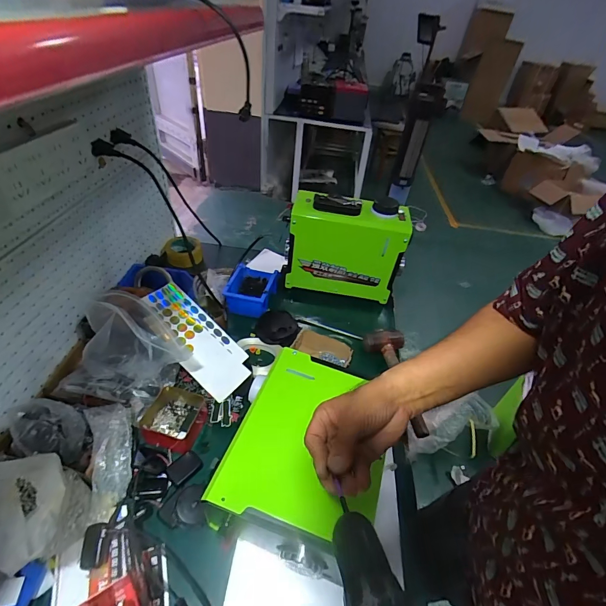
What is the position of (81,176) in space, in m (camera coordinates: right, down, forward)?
(-0.425, -0.242, 0.659)

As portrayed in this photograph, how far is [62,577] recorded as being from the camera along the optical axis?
1.628ft

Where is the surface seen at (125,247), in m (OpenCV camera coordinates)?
(-0.451, -0.140, 0.869)

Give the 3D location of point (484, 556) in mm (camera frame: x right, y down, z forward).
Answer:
(199, 278, 366)

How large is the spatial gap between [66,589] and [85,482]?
14.1 centimetres

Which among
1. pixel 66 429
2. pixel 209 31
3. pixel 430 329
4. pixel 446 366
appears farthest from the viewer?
pixel 430 329

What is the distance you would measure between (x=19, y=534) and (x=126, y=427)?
0.228 m

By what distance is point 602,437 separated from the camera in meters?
0.205

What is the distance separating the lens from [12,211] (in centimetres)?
52.8

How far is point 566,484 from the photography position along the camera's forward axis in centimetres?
24.8

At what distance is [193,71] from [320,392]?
7.290 feet

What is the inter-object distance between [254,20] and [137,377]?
744 millimetres

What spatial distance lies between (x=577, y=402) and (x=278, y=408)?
43.0 centimetres

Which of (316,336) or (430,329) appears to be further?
(430,329)

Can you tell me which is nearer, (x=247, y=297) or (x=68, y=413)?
(x=68, y=413)

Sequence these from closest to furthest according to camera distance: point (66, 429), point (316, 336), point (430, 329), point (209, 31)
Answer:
point (209, 31)
point (66, 429)
point (316, 336)
point (430, 329)

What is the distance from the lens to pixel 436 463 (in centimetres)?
141.4

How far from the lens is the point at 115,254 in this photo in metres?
0.836

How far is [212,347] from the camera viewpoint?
77.8 centimetres

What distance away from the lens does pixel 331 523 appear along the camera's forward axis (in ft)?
1.492

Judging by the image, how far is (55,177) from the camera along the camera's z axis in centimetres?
58.6

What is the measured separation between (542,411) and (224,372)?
611 mm

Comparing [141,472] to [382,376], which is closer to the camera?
[382,376]
